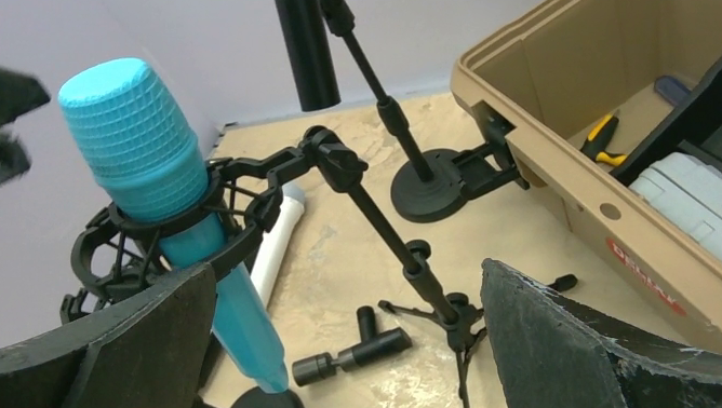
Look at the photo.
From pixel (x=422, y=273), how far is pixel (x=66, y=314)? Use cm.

31 cm

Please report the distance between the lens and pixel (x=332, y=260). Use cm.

60 cm

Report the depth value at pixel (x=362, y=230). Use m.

0.61 m

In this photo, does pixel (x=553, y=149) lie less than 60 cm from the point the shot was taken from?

Yes

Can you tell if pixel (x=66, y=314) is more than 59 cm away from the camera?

No

